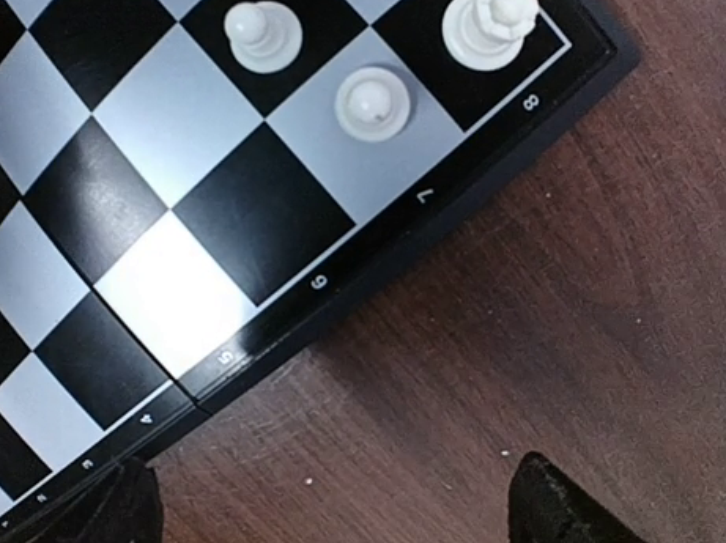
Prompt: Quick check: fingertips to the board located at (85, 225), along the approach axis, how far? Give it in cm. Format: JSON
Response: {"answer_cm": 5.2}

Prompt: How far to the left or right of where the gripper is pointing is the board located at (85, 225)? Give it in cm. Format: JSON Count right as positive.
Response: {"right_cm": -6.2}

